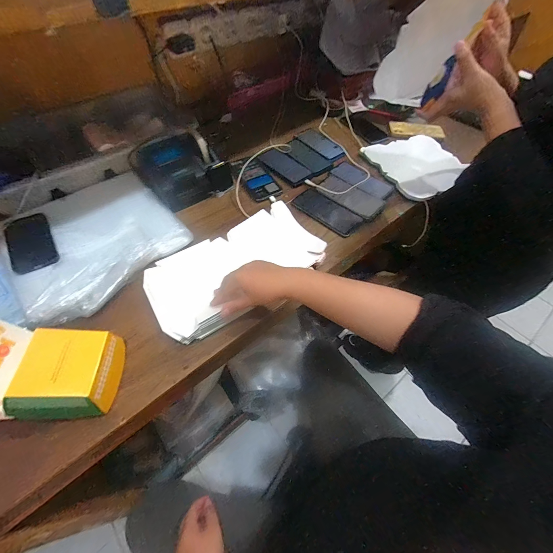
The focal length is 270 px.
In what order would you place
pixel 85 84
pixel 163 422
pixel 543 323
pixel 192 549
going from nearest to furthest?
pixel 192 549 < pixel 85 84 < pixel 163 422 < pixel 543 323

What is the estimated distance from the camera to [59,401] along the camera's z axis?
337 millimetres

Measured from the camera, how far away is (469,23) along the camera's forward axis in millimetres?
429

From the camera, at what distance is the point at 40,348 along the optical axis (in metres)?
0.35

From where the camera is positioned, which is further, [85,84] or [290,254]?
[85,84]

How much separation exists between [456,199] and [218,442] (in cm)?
99.2

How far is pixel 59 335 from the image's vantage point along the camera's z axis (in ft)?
1.20

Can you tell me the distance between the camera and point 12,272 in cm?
48.8

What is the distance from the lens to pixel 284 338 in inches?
34.94

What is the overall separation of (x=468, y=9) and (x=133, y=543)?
1.11 m

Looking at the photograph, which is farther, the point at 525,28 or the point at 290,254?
the point at 525,28

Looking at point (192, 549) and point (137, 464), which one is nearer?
point (192, 549)

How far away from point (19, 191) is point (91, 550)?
1.06m

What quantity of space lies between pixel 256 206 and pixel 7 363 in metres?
0.50

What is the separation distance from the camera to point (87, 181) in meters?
0.62

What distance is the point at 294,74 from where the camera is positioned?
32.60 inches

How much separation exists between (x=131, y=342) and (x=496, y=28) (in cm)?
75.7

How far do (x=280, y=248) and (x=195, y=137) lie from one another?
340mm

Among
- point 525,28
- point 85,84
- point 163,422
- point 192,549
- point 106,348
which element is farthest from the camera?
point 525,28

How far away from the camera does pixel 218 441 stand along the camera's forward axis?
917 mm

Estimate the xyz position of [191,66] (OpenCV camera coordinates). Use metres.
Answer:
(-0.240, -0.592, 0.773)

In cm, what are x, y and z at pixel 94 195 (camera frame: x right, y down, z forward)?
(-40.0, -17.9, 60.4)

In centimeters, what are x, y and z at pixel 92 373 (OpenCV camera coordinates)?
(-24.0, 12.7, 35.9)
